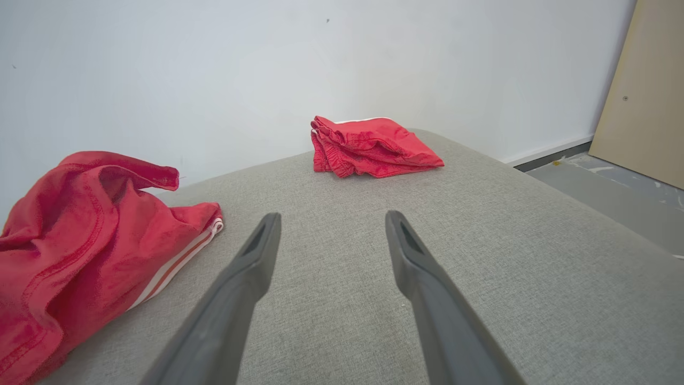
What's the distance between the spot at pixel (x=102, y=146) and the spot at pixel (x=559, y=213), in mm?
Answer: 759 millimeters
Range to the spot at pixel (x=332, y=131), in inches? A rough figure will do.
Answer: 13 inches
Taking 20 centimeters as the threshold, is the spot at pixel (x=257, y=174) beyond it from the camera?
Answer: yep
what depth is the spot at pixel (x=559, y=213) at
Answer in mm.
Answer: 252 millimeters
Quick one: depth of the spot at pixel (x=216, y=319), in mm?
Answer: 65 millimeters
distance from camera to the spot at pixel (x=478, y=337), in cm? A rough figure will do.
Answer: 6 centimeters
